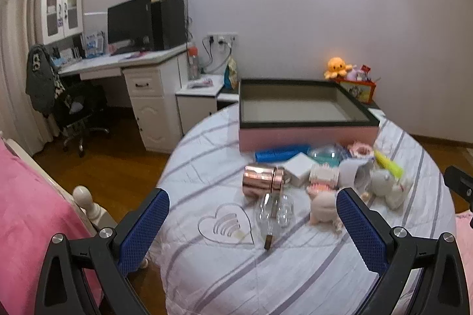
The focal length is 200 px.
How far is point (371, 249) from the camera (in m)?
0.06
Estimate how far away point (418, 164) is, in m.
0.31
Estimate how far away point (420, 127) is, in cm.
150.9
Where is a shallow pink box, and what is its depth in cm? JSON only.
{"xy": [280, 113], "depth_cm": 47.3}
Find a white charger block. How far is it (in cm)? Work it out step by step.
Position in the image: (298, 167)
Endpoints: (292, 157), (308, 179)
Size in pixels = sqrt((308 - 292)^2 + (179 - 157)^2) = 27 px
True size ≈ 4.3 cm
Distance = focal length * true size / size in pixels = 200 * 4.3 / 27 = 31.9 cm
